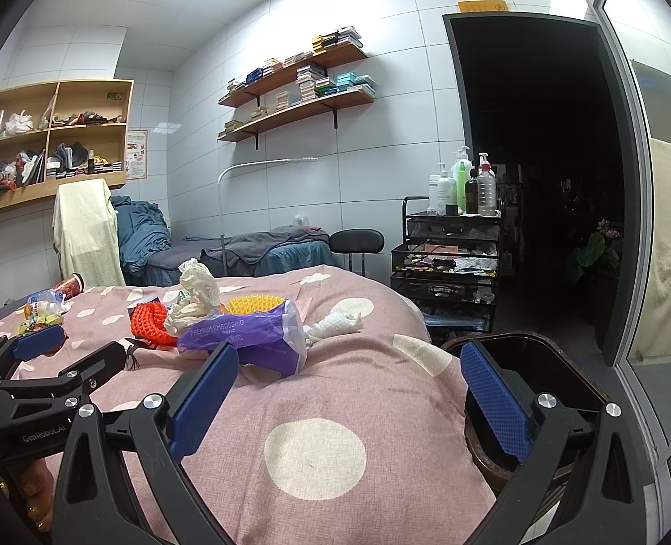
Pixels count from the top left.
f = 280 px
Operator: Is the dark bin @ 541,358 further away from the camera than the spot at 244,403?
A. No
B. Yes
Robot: B.
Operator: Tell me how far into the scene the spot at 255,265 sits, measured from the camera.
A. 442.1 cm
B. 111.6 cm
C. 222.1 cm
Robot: B.
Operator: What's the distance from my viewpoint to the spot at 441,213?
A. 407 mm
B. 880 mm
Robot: B.
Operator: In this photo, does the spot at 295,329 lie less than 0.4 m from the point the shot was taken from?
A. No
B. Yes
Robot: B.
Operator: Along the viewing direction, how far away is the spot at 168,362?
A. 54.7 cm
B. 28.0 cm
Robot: B.
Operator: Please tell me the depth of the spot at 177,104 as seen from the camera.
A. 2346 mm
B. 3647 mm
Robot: A.
